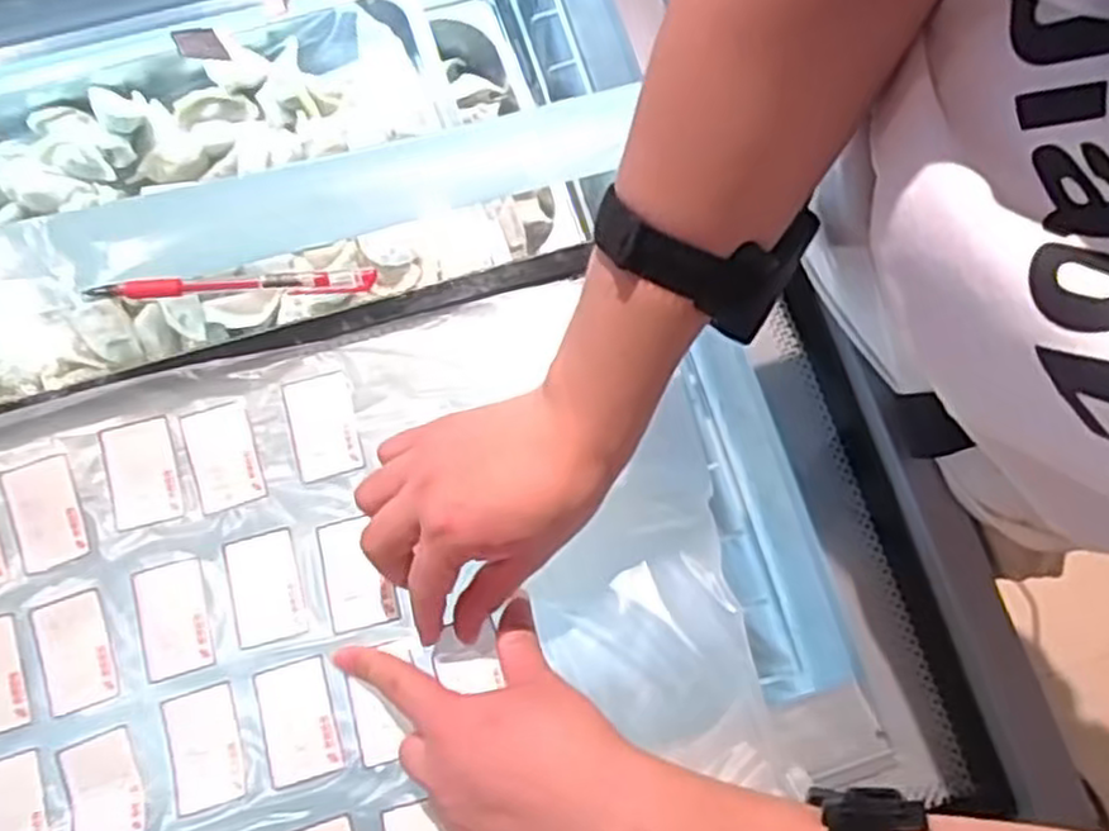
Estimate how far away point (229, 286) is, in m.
0.510
